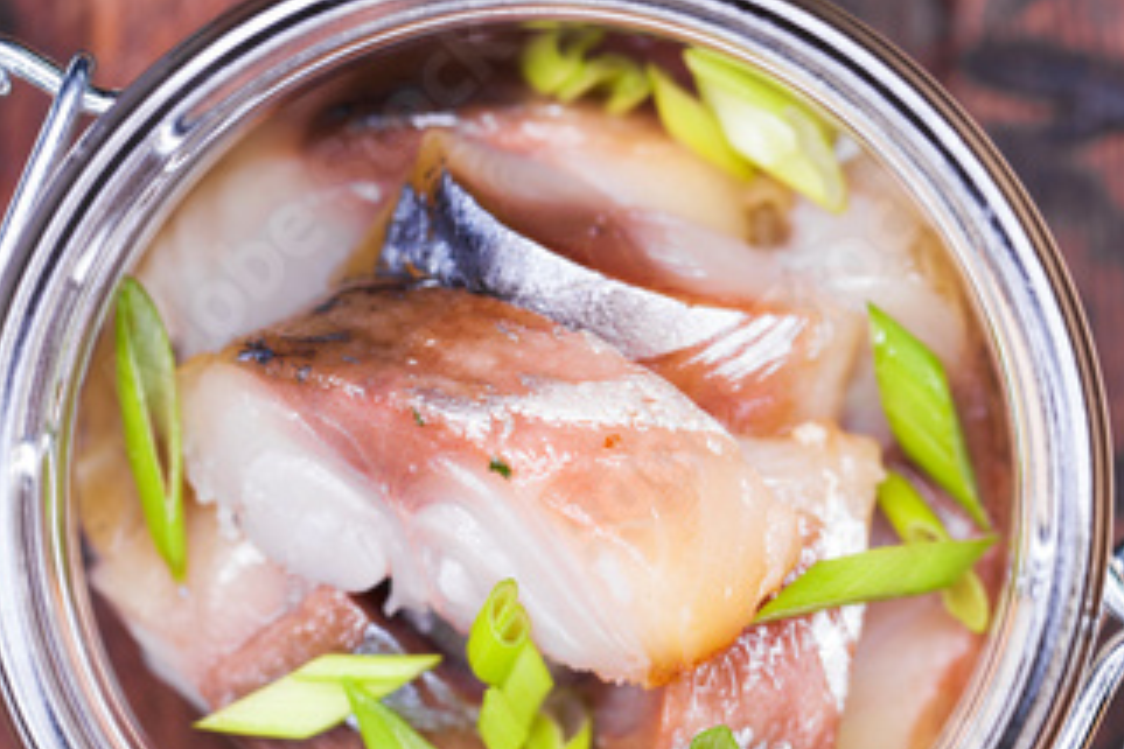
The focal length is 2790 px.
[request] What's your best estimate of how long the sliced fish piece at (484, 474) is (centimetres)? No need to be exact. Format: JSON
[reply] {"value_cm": 5}
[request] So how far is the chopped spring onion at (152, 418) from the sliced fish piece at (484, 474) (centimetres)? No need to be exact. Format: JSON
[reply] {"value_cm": 3}
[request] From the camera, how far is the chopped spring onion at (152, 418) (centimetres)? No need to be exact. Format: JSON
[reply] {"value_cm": 24}
